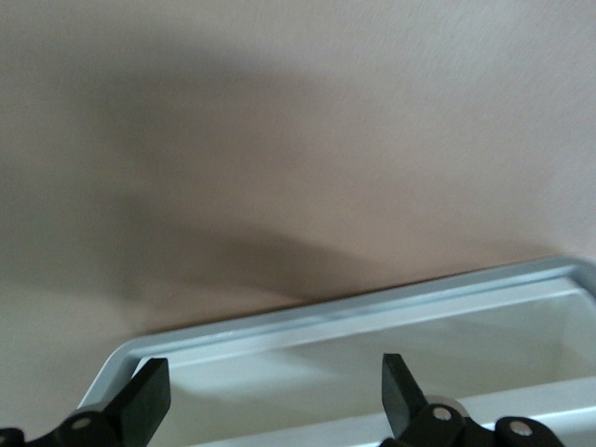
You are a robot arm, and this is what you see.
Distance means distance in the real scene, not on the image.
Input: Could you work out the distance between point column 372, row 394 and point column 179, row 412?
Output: 0.112 m
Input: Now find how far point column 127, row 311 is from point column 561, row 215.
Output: 0.250 m
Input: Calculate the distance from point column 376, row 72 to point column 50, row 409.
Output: 0.316 m
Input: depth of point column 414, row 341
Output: 0.186 m
